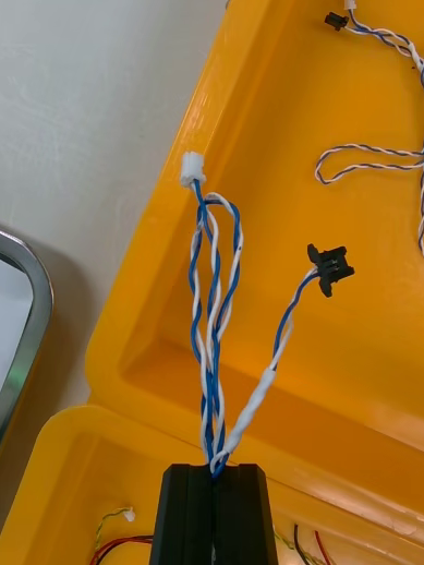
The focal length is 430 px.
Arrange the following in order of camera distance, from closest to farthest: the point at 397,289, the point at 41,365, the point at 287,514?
the point at 287,514, the point at 397,289, the point at 41,365

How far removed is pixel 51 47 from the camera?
24.3 centimetres

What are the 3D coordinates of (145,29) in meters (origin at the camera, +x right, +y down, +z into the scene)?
(-0.038, -0.143, 0.238)

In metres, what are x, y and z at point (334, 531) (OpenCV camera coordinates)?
(0.058, 0.119, 0.207)

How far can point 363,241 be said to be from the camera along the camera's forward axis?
246 mm

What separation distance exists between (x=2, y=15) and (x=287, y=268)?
221 mm

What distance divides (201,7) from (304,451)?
0.797 feet

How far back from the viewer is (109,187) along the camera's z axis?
0.255 meters

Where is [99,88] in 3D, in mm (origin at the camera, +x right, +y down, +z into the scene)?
(-65, -113, 246)

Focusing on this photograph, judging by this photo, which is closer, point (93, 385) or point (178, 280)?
point (93, 385)

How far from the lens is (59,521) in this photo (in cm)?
28.5

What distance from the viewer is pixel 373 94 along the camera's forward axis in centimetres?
23.2

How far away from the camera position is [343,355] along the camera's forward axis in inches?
10.14

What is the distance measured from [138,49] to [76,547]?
31.8 centimetres

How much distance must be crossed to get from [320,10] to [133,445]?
0.247 meters

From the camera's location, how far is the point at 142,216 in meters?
0.189

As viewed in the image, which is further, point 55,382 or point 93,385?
point 55,382

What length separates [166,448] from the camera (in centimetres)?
20.6

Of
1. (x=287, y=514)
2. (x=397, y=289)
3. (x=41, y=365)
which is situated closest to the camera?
(x=287, y=514)

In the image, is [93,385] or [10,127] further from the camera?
[10,127]

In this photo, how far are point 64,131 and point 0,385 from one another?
165 mm

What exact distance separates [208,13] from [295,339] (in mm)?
193

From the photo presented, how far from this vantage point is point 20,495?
0.215 m
